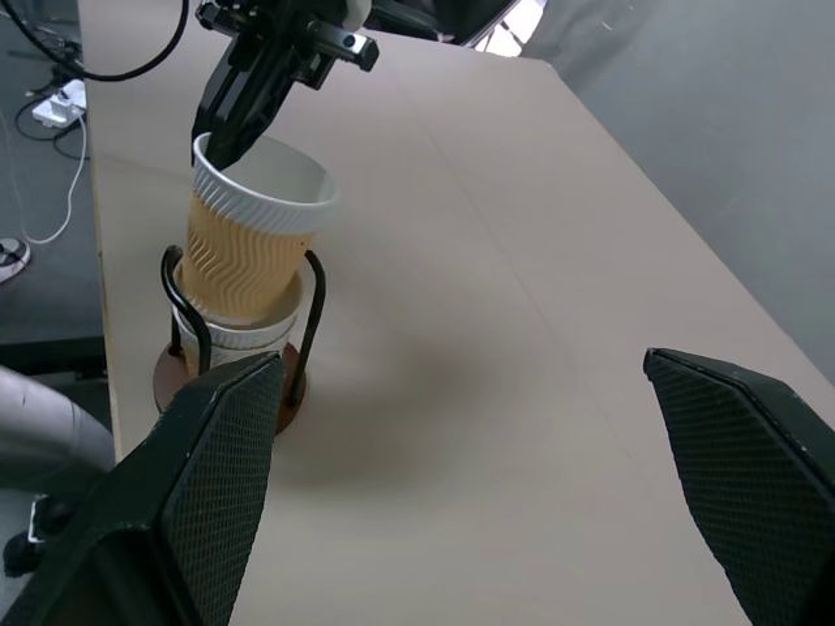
The real width of the cup located at <256, 211> is roughly 2.4 in.
The actual length of the cup located at <256, 211> is close to 3.9 in.
